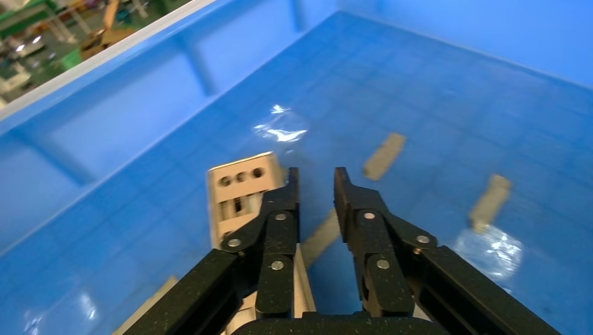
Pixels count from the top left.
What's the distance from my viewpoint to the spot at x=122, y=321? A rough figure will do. approx. 18 cm
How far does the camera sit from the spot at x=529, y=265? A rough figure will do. approx. 17 cm
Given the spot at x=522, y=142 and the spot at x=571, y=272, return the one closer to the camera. the spot at x=571, y=272
